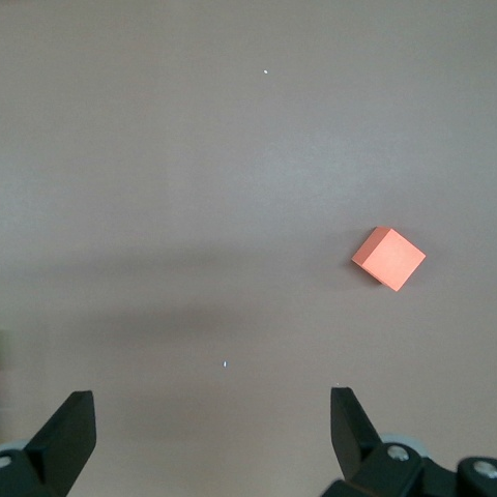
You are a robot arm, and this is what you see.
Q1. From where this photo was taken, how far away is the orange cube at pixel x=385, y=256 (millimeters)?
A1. 527 mm

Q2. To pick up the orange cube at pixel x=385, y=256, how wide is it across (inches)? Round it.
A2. 3 in

